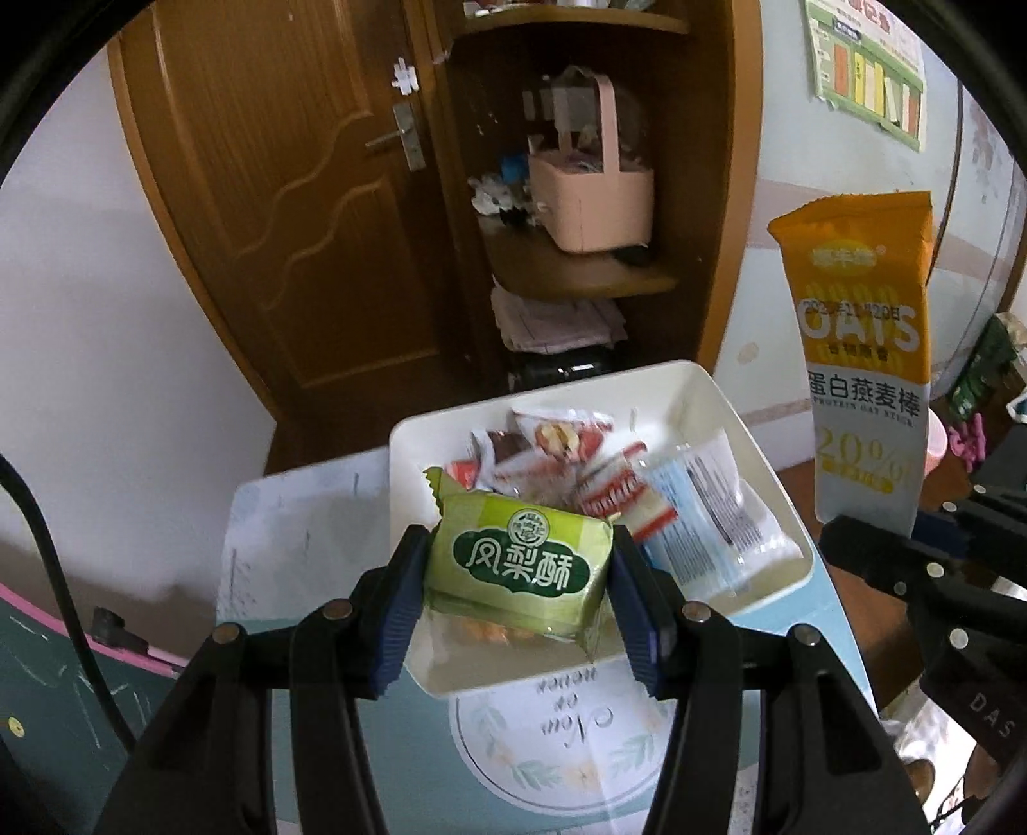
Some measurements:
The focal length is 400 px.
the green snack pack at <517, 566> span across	2.0 inches
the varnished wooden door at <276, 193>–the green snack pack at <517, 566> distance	45.6 inches
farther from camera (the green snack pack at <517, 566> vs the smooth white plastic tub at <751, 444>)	the smooth white plastic tub
